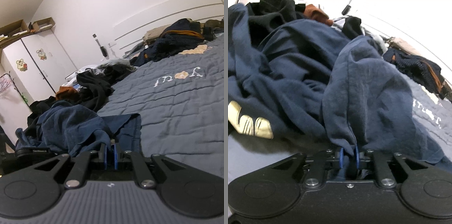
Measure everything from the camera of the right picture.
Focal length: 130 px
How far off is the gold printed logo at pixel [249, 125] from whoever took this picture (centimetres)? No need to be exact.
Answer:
The camera is 12 centimetres from the gold printed logo at pixel [249, 125].
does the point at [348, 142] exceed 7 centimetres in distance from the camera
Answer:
Yes.
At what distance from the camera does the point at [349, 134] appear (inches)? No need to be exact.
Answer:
Maybe 5 inches.
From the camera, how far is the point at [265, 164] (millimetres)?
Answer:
Roughly 135 millimetres from the viewpoint.
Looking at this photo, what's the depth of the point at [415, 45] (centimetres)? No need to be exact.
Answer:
Around 131 centimetres.
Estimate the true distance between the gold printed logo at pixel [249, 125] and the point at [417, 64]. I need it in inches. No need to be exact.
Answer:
The distance is about 37 inches.
